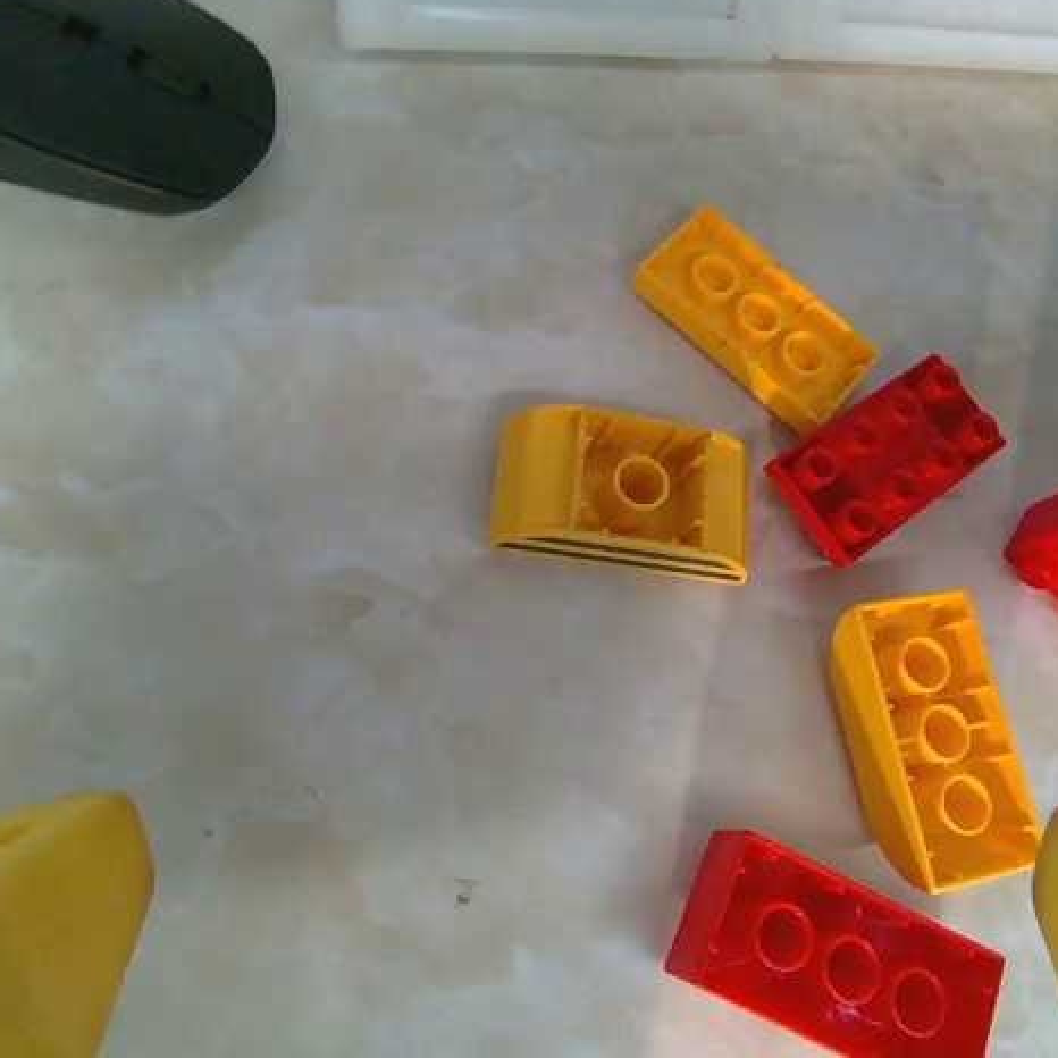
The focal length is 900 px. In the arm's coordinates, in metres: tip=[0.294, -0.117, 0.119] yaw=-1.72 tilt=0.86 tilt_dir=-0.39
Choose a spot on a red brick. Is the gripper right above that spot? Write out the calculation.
Red brick: pixel (832, 947)
Spot straight below the gripper: (455, 856)
Gap right in the picture ≈ 0.074 m
Gap up in the picture ≈ -0.017 m
Picture right, in the arm's axes = (cos(yaw), sin(yaw)) = (cos(-1.72), sin(-1.72)) = (-0.149, -0.989)
Picture up, in the arm's axes = (-sin(yaw), cos(yaw)) = (0.989, -0.149)
Move = gap right * picture right + gap up * picture up = 0.074 * (-0.149, -0.989) + (-0.017) * (0.989, -0.149) = (-0.028, -0.071) m
New position = tip + move = (0.294, -0.117) + (-0.028, -0.071) = (0.266, -0.188) m
Distance to move = sqrt((-0.028)^2 + (-0.071)^2) = 0.076 m
Lined up (within 0.02 m)? 0.076 >= 0.02, so no
